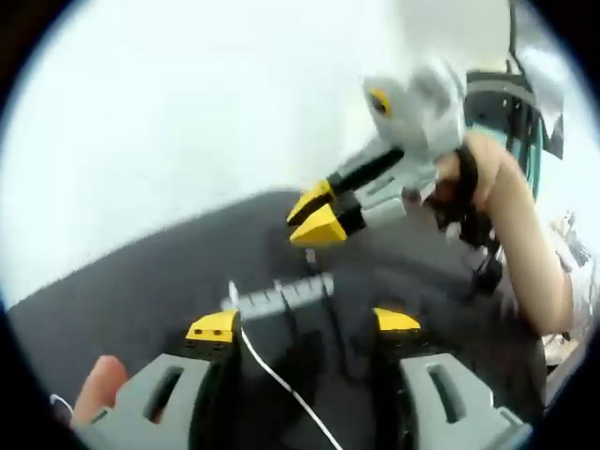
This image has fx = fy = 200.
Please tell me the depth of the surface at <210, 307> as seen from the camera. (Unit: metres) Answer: 0.181 metres
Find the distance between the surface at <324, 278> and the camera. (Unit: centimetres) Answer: 24.1 centimetres
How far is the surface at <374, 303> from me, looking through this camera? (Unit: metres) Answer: 0.209 metres
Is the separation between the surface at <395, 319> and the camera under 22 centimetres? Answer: yes
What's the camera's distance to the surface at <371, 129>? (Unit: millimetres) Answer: 968 millimetres
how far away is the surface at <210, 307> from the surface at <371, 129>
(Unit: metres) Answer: 1.108 metres
